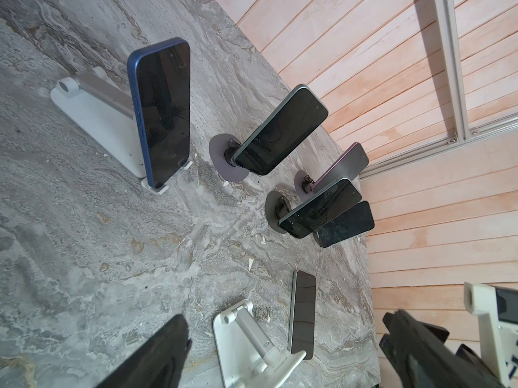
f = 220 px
What's the left-right, up-down, front-back correction to get the jaws on the blue phone near (166, 112)? No need to be exact.
left 0.12 meters; up 0.06 meters; forward 0.17 meters
How far are the tips of the gripper jaws from the white folding stand near (91, 109)? No need to be exact.
0.30 meters
